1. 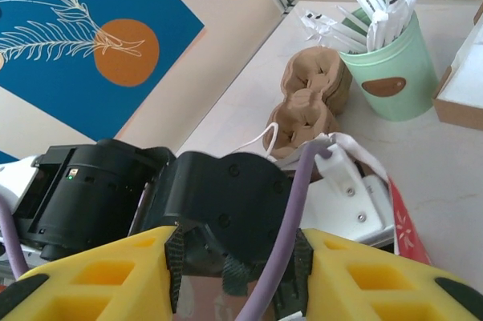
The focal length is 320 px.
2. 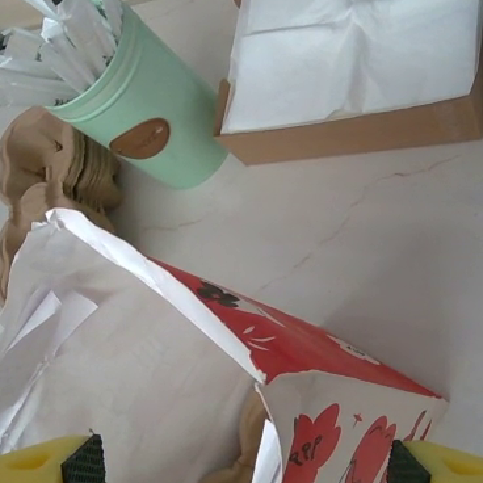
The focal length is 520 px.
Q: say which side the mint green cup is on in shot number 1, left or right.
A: Right
